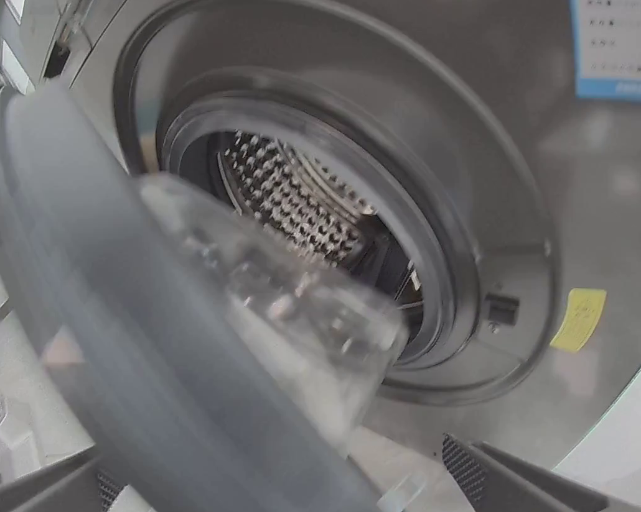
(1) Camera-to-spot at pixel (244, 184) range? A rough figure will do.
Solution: From the lens, the spot at pixel (244, 184) is about 45 cm away.
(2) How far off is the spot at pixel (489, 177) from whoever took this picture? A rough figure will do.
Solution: Seen from the camera, the spot at pixel (489, 177) lies at a depth of 14 cm.
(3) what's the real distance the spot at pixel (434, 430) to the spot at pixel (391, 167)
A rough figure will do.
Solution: The spot at pixel (434, 430) and the spot at pixel (391, 167) sit about 38 cm from each other.
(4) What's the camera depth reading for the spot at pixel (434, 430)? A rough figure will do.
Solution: The spot at pixel (434, 430) sits 39 cm from the camera.
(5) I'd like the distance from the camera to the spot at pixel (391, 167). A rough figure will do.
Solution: Along the camera's viewing axis, the spot at pixel (391, 167) is 17 cm out.
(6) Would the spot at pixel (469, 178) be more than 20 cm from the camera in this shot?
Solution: no
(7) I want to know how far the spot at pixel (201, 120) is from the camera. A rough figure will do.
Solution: From where the picture was taken, the spot at pixel (201, 120) is about 22 cm away.
